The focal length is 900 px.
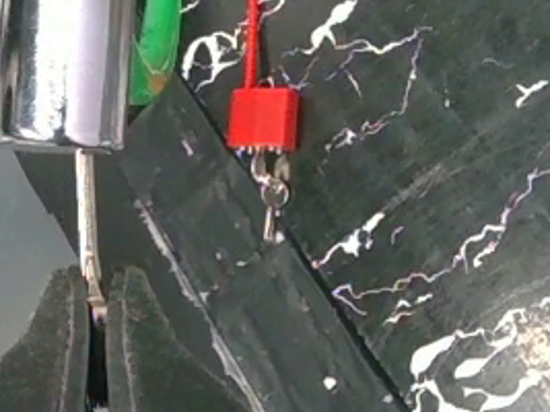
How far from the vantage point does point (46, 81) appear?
128mm

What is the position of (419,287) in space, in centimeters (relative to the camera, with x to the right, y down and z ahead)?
(6.5, 3.8, 44.1)

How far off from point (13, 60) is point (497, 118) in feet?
1.084

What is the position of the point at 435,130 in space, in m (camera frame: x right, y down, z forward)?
(0.073, -0.036, 0.442)

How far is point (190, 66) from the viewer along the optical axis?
507 millimetres

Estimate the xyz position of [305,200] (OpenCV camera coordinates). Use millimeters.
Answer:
(14, -3, 469)

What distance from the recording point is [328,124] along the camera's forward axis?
0.466 m

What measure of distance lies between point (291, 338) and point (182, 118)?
0.138 metres

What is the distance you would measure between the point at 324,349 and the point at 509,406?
0.296ft

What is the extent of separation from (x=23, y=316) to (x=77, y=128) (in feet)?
1.487

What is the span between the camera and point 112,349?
10.4 centimetres

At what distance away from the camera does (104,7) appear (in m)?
0.131

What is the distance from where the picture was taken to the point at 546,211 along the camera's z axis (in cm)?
41.8

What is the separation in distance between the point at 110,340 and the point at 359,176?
1.168ft

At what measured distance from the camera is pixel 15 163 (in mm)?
564

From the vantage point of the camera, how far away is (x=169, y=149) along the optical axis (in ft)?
1.679

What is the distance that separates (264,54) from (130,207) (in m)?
0.119

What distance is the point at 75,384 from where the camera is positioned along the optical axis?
93mm
